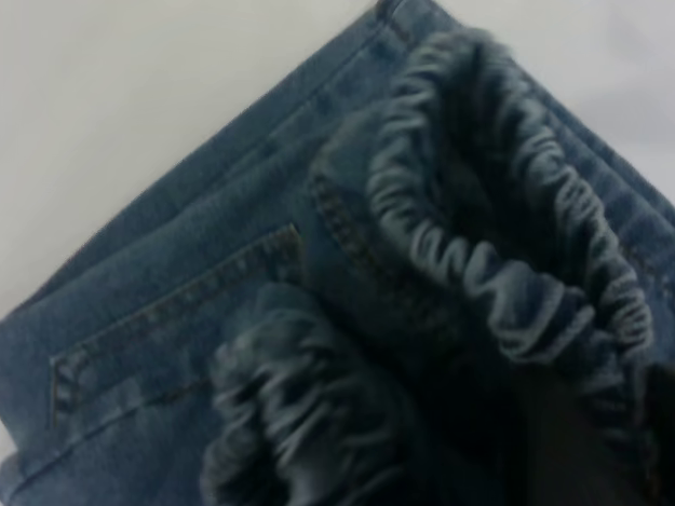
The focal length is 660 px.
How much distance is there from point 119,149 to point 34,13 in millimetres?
77

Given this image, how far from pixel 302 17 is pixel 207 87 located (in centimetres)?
4.7

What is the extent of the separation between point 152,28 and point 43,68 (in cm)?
4.9

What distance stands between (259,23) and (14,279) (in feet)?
0.462

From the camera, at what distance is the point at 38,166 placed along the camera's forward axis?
0.892ft

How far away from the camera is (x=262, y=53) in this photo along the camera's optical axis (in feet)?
0.877

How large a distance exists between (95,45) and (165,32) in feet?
0.099

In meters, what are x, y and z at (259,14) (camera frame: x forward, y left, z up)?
(0.273, 0.032, 0.097)

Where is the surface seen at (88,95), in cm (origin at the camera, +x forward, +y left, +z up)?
(27.5, 10.2, 6.5)

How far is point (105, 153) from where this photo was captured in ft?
0.881

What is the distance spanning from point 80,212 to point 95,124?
0.121 feet

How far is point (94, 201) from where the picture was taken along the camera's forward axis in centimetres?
26.5

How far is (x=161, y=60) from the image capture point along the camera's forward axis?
0.274 m

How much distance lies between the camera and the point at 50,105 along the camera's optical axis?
277 mm

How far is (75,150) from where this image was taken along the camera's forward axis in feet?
0.889

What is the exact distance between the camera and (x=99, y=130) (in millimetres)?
271

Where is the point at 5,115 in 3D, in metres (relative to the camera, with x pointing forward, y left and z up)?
(0.278, 0.137, 0.057)

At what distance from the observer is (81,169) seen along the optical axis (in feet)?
0.881
